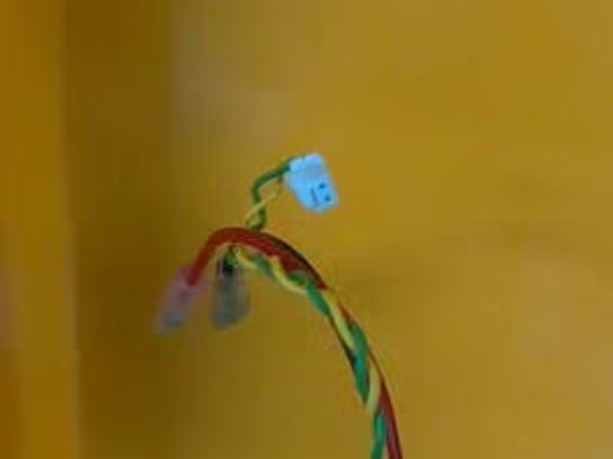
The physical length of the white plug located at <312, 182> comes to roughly 0.5 inches.
